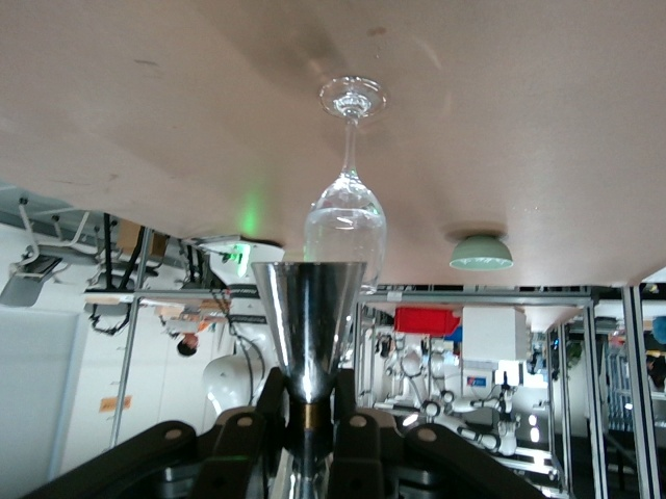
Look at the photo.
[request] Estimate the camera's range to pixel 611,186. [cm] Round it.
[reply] 58 cm
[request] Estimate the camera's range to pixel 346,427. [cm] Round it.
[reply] 12 cm
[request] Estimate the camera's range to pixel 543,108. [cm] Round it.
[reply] 40 cm
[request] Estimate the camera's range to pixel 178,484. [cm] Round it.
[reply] 11 cm
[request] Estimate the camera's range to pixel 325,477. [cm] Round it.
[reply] 13 cm
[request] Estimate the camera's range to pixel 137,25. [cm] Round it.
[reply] 33 cm
